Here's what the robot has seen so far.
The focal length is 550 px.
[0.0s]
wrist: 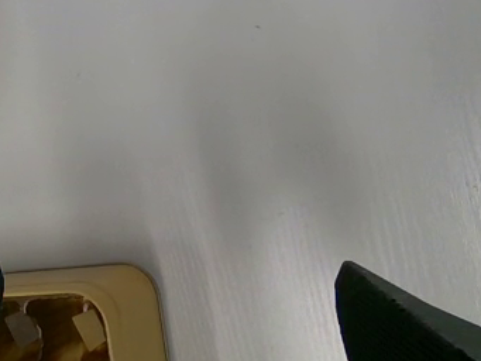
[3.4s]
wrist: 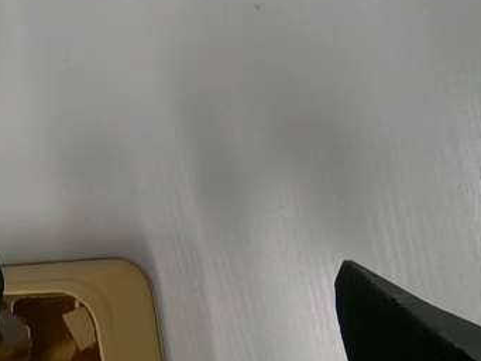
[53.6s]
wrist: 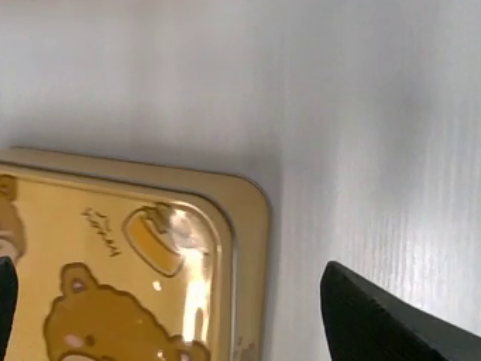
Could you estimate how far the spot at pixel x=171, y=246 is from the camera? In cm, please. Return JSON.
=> {"answer_cm": 22.6}
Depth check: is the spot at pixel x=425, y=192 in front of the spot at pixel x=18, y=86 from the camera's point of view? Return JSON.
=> {"answer": true}
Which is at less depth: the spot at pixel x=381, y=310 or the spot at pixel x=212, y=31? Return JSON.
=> {"answer": "spot at pixel x=381, y=310"}
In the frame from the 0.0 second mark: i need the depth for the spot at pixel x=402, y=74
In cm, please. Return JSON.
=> {"answer_cm": 25.9}
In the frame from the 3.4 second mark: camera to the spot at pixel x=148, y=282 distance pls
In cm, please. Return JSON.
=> {"answer_cm": 28.2}
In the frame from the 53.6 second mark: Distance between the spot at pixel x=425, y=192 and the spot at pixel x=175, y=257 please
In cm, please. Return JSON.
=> {"answer_cm": 11.0}
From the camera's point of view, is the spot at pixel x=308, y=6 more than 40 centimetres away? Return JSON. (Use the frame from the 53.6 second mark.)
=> {"answer": false}
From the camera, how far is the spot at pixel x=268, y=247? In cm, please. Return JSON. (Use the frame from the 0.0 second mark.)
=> {"answer_cm": 27.9}
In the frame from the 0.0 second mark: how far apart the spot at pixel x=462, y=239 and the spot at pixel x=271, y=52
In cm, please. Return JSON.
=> {"answer_cm": 12.2}
